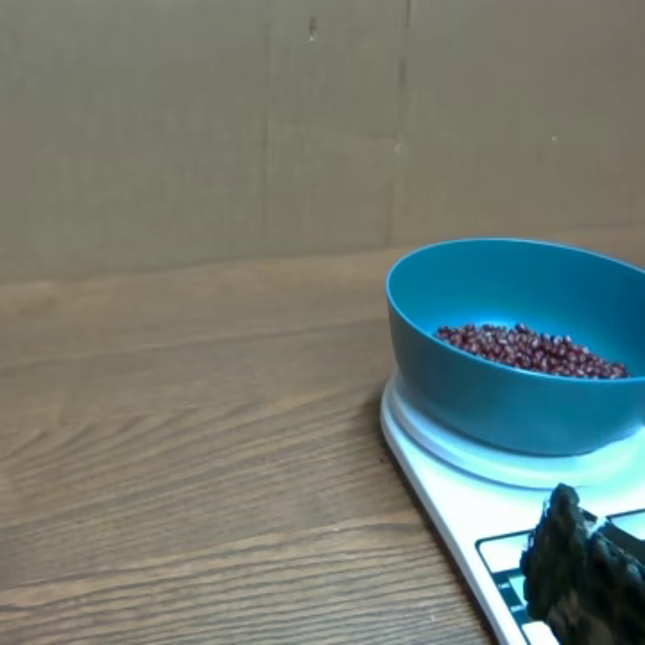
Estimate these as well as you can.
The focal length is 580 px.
Measured sideways from the fingers, the position of the bowl at (577, 294) is 0.205 m to the right.
Centering the tool tip on the scale at (482, 484) calls for a sideways translation of 0.117 m to the right.
Depth-wise, along the approach, the scale at (482, 484) lies in front of the fingers by 0.172 m.
The remaining forward travel before the fingers are even with the bowl at (577, 294) is 0.281 m.
